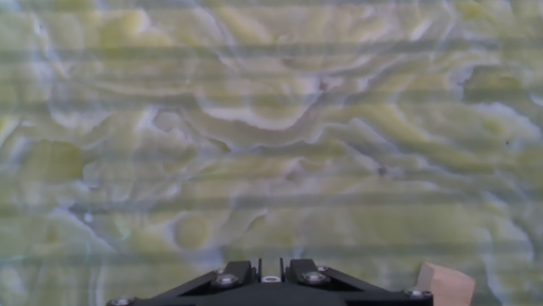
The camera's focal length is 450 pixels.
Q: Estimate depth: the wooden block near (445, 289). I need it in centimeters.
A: 32 centimeters
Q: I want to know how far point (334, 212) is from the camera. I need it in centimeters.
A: 35 centimeters
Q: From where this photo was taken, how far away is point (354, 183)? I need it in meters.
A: 0.35 meters
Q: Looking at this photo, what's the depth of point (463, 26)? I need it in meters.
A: 0.35 meters
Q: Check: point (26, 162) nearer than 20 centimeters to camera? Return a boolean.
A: false
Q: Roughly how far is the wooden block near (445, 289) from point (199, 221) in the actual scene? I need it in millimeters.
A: 185 millimeters
